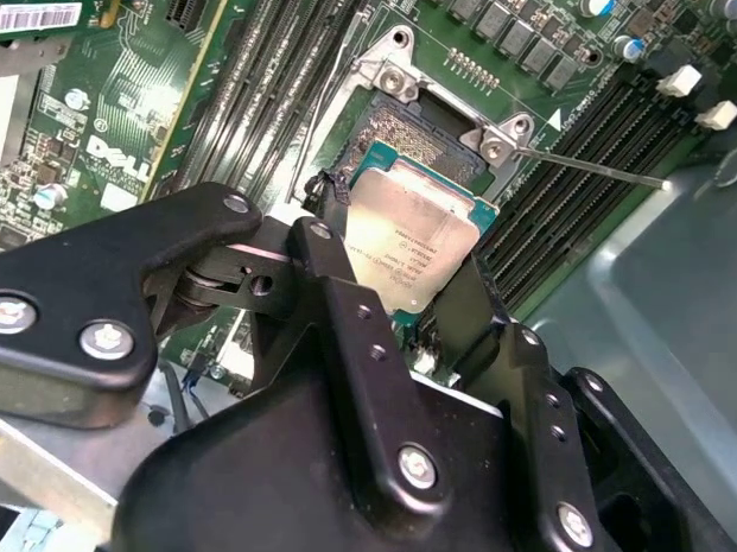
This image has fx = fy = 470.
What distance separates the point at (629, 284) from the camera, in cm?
Estimated at 19 cm.

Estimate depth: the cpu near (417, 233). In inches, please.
The camera is 6 in from the cpu near (417, 233).

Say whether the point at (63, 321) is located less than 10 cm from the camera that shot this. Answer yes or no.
yes

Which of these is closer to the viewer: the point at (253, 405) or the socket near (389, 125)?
I'd say the point at (253, 405).

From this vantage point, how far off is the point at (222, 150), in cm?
Close to 18 cm.

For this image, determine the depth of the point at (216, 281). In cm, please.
Maybe 10 cm.

